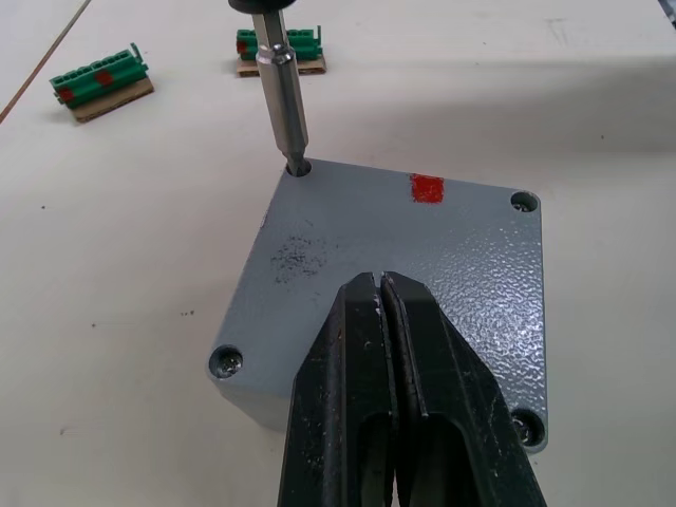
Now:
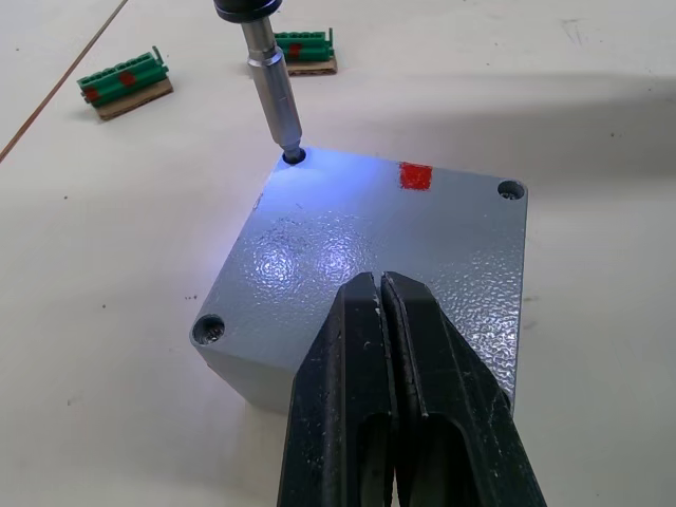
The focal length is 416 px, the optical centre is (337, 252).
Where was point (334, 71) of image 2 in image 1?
[323, 70]
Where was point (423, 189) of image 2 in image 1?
[436, 202]
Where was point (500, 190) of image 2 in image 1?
[512, 202]
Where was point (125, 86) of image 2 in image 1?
[102, 85]
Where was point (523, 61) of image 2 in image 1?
[512, 61]
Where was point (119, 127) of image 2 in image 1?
[98, 130]
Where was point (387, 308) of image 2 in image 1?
on the gripper
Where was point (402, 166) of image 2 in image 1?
[413, 178]
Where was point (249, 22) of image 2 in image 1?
moved
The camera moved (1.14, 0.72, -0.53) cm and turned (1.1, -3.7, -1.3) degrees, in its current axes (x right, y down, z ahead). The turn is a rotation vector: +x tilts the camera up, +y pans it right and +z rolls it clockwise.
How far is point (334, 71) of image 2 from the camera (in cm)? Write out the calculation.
In image 1: (323, 70)
Lens distortion: small
Corrected for the turn = (323, 70) rotated by (-1.1, 3.7, 1.3) degrees = (354, 79)
Shift in x = 354 - 334 = 20 px
Pixels from centre = 354 - 337 = 17 px
Depth = (focal length · move right - pixels from centre · move ahead) / shift = (416 · 1.14 - 17 · (-0.53)) / 20 = (474.24 - (-9.01)) / 20 = 483.25 / 20 = 24.2 cm
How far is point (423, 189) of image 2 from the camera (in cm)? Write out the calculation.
In image 1: (436, 202)
Lens distortion: small
Corrected for the turn = (436, 202) rotated by (-1.1, 3.7, 1.3) degrees = (466, 212)
Shift in x = 466 - 423 = 43 px
Pixels from centre = 466 - 337 = 129 px
Depth = (focal length · move right - pixels from centre · move ahead) / shift = (416 · 1.14 - 129 · (-0.53)) / 43 = (474.24 - (-68.37)) / 43 = 542.61 / 43 = 12.6 cm
